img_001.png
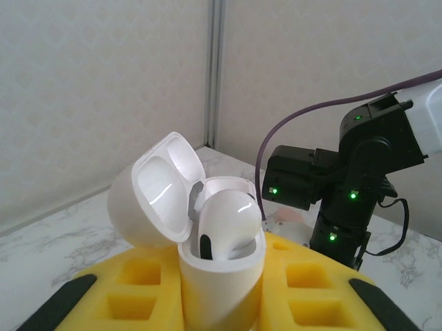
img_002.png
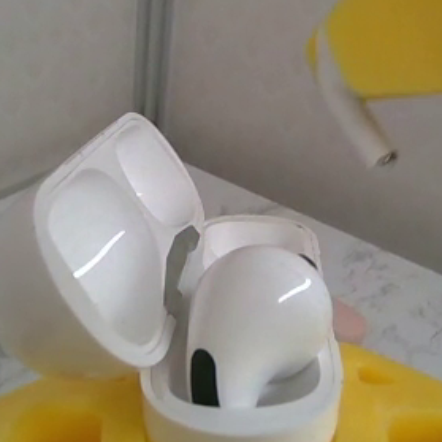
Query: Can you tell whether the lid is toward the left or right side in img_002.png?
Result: left
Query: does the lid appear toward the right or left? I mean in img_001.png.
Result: left
